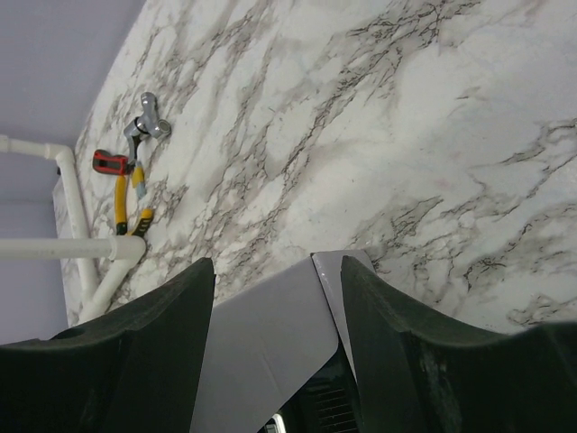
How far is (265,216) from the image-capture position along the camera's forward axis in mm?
343

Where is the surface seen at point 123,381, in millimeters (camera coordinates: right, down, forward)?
(-32, 31, 67)

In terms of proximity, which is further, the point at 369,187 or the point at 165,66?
the point at 165,66

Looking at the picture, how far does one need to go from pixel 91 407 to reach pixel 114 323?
23mm

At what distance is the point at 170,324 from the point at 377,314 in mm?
54

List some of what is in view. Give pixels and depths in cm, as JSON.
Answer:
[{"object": "lid", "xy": [261, 352], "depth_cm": 16.4}]

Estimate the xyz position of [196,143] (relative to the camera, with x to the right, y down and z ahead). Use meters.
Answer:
(-0.115, -0.091, 0.430)

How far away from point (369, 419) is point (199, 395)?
7.0 cm

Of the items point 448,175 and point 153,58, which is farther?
point 153,58

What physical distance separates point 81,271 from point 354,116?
0.57m

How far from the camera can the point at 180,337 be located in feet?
0.33

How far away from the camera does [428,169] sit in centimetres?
23.5

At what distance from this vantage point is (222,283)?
1.269 ft

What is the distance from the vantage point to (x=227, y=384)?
14.6cm

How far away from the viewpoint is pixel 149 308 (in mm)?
91

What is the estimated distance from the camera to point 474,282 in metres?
0.21

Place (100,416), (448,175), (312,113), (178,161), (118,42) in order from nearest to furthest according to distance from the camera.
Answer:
(100,416)
(448,175)
(312,113)
(178,161)
(118,42)

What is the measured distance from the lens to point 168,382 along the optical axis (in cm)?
9.1
